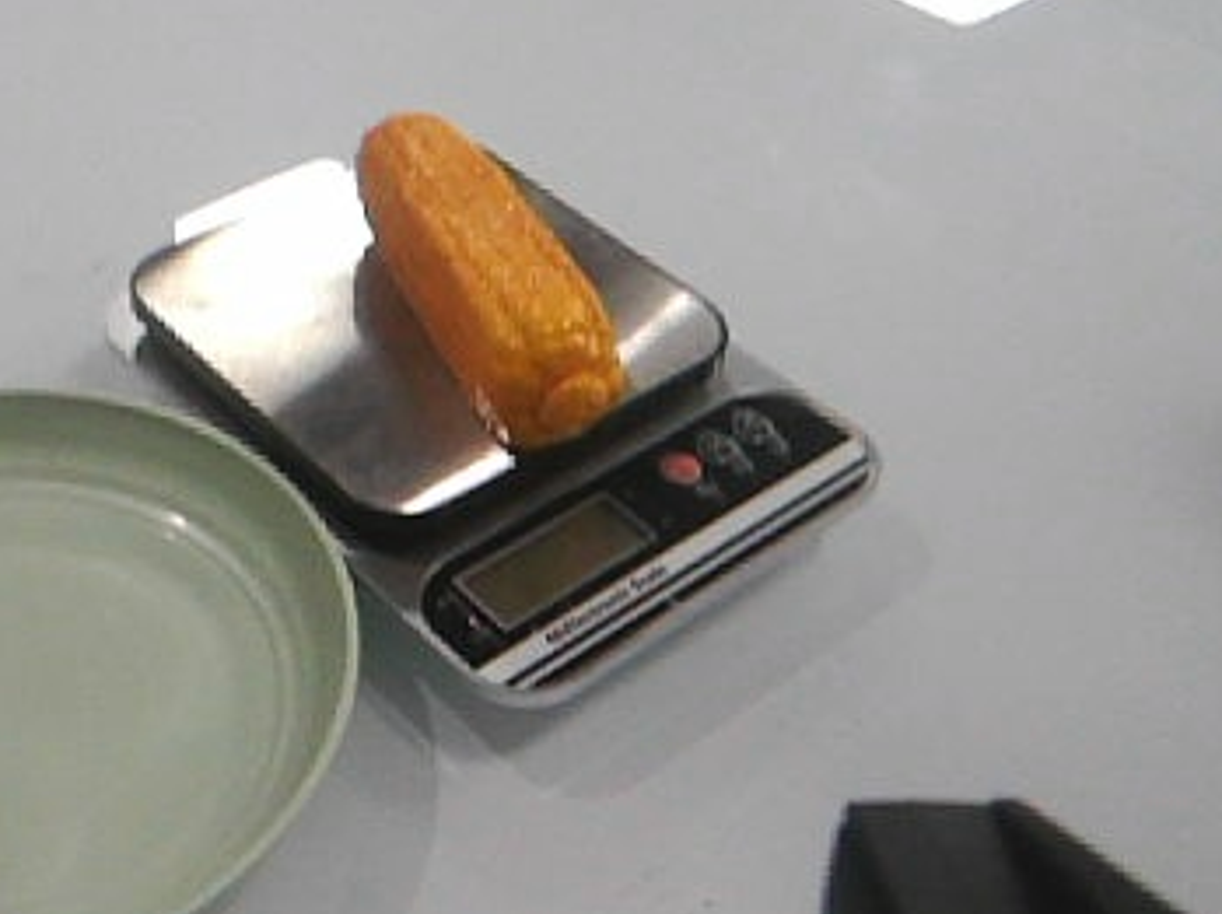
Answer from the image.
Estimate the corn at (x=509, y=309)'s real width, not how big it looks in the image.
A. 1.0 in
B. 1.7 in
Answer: B
